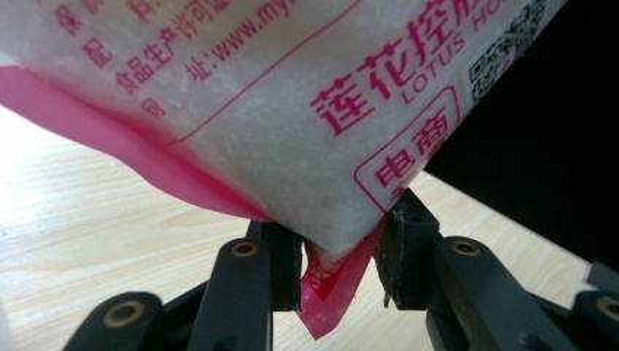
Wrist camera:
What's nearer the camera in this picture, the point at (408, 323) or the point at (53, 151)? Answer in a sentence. Of the point at (53, 151) and the point at (408, 323), the one nearer the lens is the point at (408, 323).
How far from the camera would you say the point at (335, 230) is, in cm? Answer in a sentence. The photo places the point at (335, 230) at a depth of 7.3 cm.
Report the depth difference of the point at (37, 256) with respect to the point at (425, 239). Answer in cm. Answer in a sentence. From the camera, the point at (37, 256) is more distant than the point at (425, 239) by 7.7 cm.
